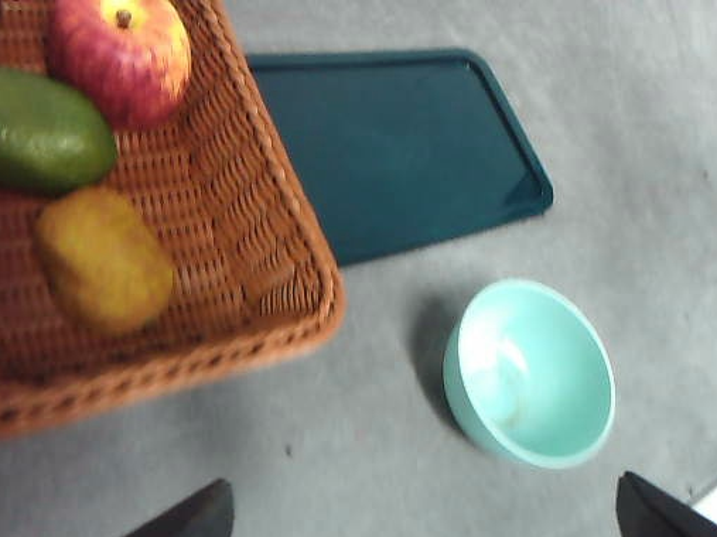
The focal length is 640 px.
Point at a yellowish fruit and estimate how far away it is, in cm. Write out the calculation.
Pixel: (105, 262)
Edges: (71, 193), (139, 328)
Span in pixels = sqrt((139 - 71)**2 + (328 - 193)**2) = 151 px
True span ~ 6.9 cm
Distance = focal length * true span / span in pixels = 640 * 6.9 / 151 = 29.2 cm
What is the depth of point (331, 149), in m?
0.46
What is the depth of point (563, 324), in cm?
44.6
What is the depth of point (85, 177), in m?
0.32
